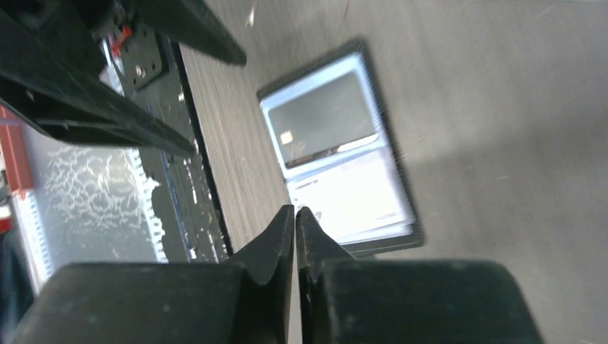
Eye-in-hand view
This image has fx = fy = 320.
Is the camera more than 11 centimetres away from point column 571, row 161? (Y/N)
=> Y
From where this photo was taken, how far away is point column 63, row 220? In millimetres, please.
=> 523 millimetres
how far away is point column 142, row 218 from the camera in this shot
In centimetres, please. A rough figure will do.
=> 40 centimetres
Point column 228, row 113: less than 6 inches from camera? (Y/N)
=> N
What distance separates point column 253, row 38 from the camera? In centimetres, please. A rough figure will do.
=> 28 centimetres
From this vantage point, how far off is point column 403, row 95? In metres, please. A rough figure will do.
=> 0.22 metres
